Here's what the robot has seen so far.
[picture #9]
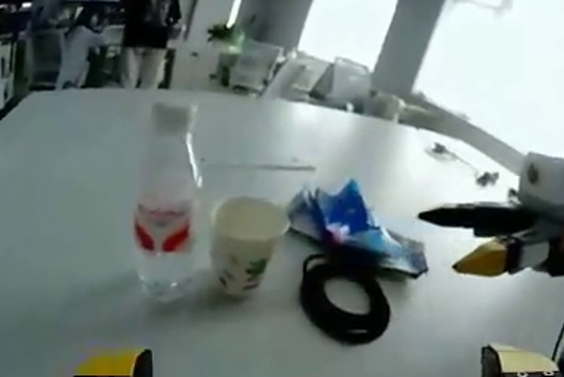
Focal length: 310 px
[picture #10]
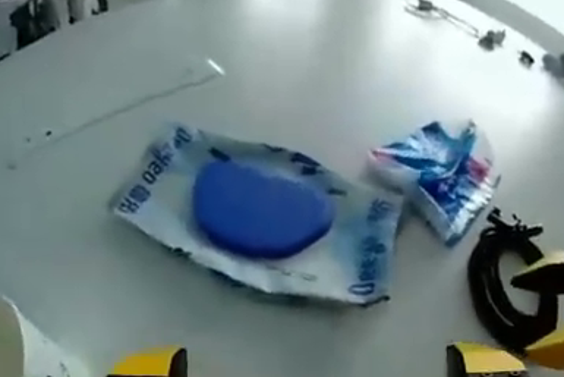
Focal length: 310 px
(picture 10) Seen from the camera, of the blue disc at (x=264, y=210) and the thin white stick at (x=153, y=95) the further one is the thin white stick.
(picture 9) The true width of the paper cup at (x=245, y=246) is 6 cm.
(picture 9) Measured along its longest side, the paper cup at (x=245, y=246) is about 9 cm.
